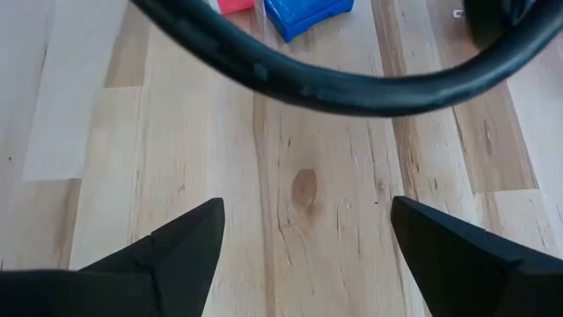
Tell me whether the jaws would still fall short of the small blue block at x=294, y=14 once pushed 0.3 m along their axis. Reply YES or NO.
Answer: NO
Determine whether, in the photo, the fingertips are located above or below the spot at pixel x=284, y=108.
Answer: below
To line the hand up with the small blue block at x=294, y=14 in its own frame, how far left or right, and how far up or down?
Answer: 0.006 m left / 0.082 m up
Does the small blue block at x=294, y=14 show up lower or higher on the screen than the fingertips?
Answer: higher
